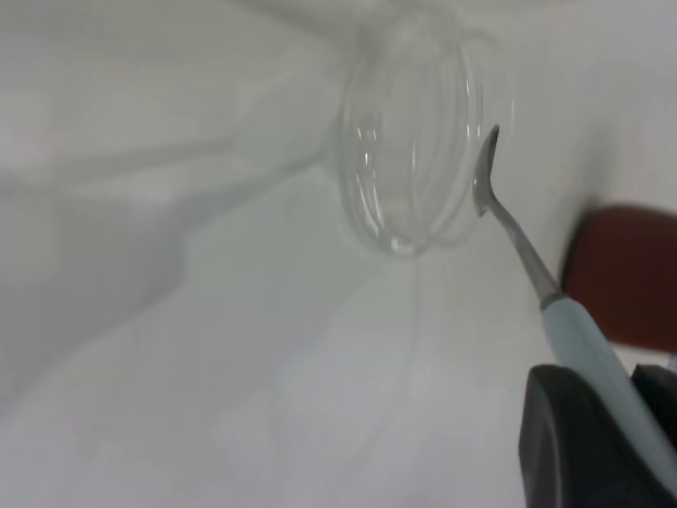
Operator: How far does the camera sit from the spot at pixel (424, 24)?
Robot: I'd estimate 10.0in.
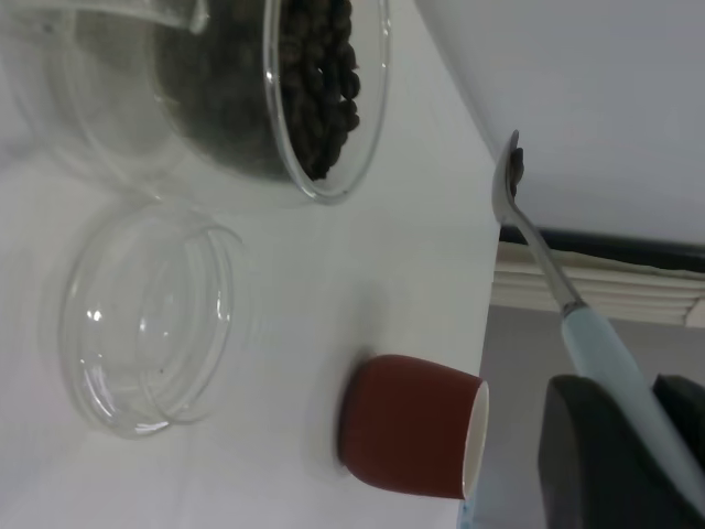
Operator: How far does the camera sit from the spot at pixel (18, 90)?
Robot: I'd estimate 7.6in.
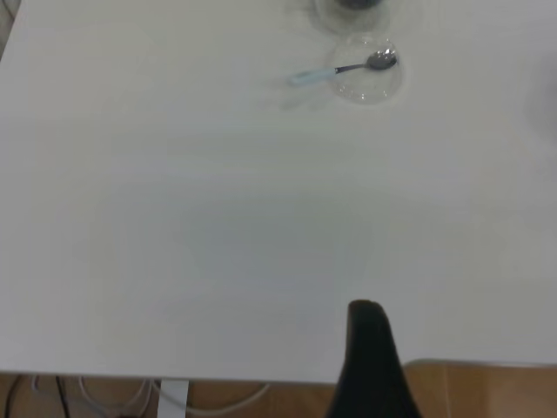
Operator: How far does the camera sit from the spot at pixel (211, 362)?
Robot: I'd estimate 18.1in.
